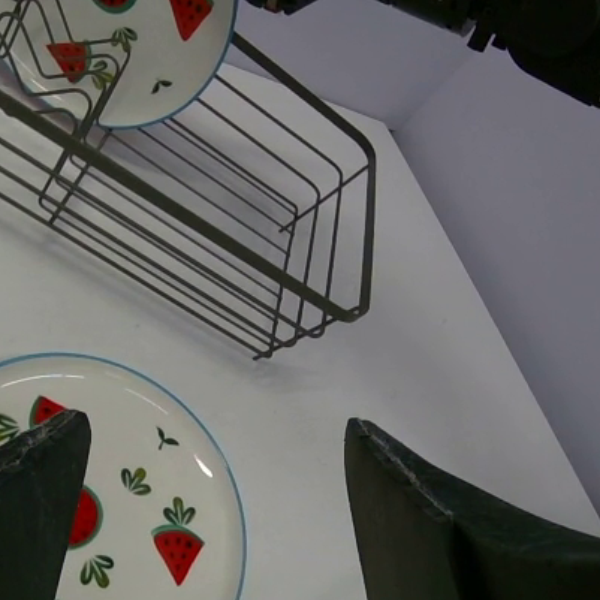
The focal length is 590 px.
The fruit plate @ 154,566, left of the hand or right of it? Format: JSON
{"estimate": "left"}
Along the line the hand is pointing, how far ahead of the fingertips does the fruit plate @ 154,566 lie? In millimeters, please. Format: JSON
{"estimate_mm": 44}
